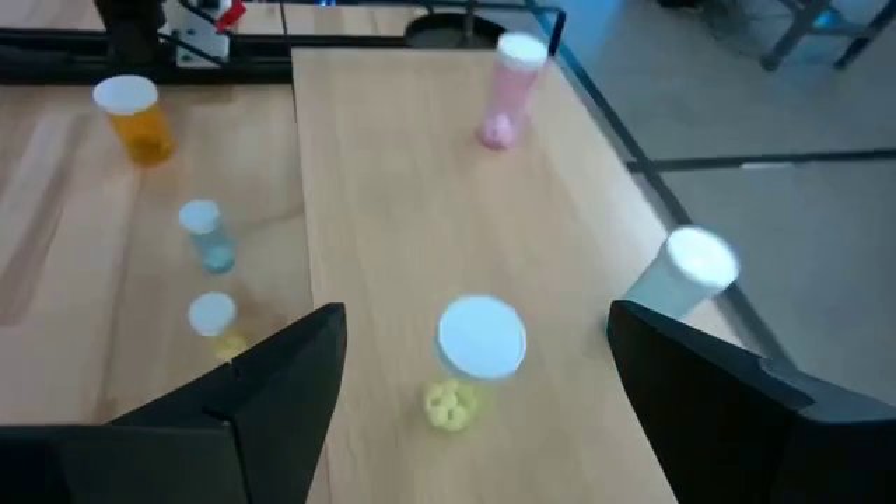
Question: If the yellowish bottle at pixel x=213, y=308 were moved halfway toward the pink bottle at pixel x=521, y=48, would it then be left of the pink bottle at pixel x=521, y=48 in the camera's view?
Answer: yes

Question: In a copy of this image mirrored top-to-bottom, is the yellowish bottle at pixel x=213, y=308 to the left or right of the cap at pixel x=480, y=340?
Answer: left

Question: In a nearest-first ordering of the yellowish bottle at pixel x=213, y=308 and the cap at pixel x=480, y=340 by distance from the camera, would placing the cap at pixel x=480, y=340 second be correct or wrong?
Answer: wrong

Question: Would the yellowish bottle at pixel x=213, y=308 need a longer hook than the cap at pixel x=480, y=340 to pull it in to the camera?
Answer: yes

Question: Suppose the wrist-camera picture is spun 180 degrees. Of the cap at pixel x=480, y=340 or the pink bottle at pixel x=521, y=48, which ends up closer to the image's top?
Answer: the cap

